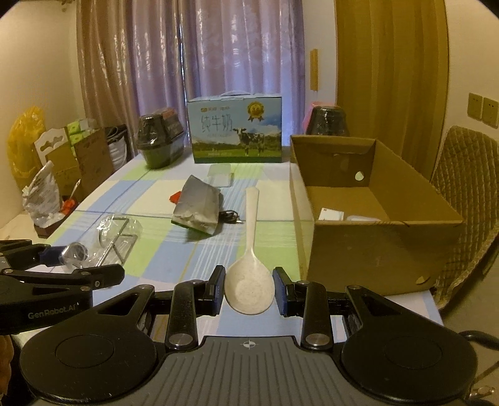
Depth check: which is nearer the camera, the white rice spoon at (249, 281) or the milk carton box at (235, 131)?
the white rice spoon

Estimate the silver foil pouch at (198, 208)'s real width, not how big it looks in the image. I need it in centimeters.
approximately 8.2 centimeters

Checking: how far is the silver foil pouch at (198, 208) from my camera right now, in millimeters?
approximately 417 millimeters

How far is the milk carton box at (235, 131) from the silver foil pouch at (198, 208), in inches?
approximately 12.7 inches

